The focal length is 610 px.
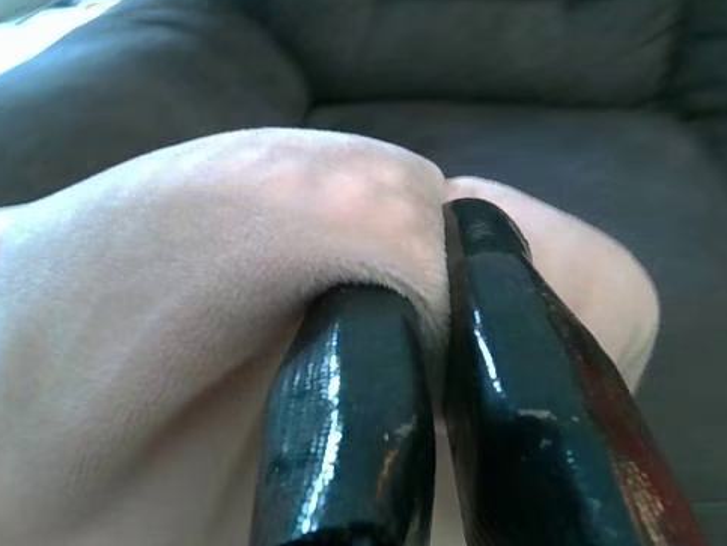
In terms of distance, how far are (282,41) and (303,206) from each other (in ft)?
2.506

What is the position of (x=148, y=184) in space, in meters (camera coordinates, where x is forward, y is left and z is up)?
(0.079, 0.029, 0.012)

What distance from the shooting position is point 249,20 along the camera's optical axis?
2.493 ft

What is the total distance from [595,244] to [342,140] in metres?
0.042

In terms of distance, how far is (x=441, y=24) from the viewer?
2.451 feet

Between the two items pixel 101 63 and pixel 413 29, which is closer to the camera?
pixel 101 63

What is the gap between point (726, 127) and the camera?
75.6 centimetres

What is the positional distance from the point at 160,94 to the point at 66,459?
53.4cm

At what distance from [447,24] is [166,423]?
75.6 centimetres

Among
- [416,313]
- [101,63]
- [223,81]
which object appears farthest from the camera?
[223,81]

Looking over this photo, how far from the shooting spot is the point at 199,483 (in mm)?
81

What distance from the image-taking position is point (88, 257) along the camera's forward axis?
0.080 metres

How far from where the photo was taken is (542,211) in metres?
0.098

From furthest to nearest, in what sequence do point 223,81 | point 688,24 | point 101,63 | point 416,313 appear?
point 688,24 > point 223,81 > point 101,63 > point 416,313

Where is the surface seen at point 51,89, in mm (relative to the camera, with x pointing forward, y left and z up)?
(515, 271, 160)

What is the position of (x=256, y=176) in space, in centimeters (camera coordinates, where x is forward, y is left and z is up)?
(7.6, 1.4, 1.2)

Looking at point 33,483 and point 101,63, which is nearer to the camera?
point 33,483

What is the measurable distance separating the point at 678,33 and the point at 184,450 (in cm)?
84.9

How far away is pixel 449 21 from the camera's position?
2.441 ft

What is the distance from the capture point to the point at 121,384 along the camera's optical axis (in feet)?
0.240

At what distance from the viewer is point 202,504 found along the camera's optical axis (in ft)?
0.271

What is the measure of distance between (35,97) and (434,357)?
0.543m
